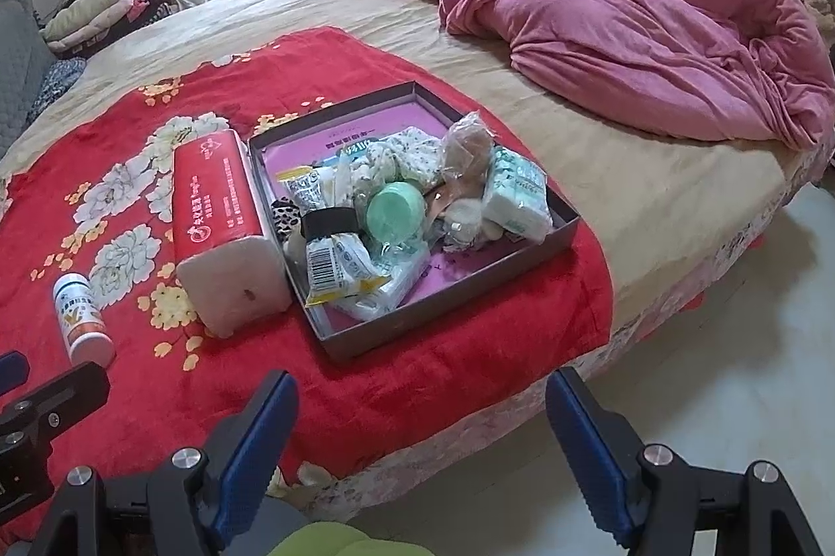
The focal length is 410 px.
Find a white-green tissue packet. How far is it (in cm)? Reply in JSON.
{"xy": [516, 197], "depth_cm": 28.2}
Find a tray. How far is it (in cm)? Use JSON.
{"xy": [449, 300], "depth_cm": 29.4}
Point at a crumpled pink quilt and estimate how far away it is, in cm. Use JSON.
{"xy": [615, 28], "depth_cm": 44.2}
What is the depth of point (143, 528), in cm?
5.9
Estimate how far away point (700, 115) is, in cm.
42.3
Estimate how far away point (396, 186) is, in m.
0.301
